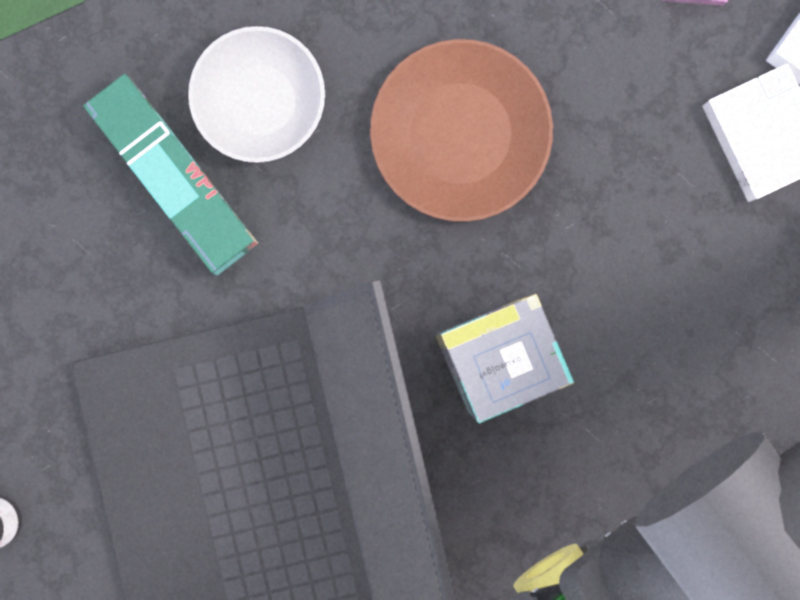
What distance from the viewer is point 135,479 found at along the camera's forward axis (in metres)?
1.25

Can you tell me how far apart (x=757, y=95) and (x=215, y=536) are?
0.61 meters

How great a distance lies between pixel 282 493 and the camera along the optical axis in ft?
4.10

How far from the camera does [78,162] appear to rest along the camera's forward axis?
1.27m

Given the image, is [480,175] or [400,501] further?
[480,175]

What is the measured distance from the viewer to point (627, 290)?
1267 millimetres

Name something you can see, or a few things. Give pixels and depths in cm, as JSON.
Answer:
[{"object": "box", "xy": [504, 358], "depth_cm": 107.2}, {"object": "plate", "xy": [461, 130], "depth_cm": 126.7}]

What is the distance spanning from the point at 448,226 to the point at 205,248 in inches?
8.43

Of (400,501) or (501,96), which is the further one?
(501,96)

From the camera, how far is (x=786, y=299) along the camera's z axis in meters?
1.27

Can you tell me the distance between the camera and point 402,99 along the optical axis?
1.26 m

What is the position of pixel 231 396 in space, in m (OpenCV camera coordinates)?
(-0.147, 0.084, 1.252)

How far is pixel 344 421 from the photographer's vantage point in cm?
121.2

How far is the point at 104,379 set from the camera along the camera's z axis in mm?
1254

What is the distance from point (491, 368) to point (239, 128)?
1.151 ft

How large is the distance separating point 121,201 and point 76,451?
224 mm

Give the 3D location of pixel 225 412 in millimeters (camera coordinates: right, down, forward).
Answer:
(-152, 98, 1253)
